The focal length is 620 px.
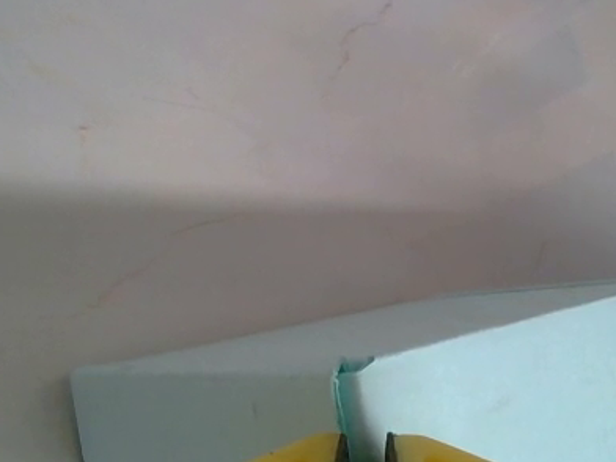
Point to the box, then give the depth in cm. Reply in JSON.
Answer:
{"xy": [514, 365], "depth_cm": 11.4}

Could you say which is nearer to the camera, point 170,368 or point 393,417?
point 393,417

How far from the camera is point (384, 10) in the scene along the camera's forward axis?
321 mm

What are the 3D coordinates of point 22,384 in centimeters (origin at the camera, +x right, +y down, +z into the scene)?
(-7.1, 3.9, 16.0)

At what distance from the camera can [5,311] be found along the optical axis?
16.3 cm

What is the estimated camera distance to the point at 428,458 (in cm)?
8.1

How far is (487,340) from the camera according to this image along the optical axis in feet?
0.360

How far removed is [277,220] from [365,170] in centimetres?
5.9

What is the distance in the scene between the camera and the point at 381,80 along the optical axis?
0.298m

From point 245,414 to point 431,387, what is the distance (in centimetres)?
3.1

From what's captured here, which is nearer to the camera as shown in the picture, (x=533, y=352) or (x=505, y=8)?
(x=533, y=352)

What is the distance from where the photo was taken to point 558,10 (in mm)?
484

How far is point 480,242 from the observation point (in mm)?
306

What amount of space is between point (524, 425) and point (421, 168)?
194 millimetres

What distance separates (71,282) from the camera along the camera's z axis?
17.6 cm

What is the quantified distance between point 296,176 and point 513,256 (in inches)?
5.61

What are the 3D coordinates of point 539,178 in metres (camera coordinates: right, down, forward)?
(0.142, -0.032, 0.369)

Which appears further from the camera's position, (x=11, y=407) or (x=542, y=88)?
(x=542, y=88)
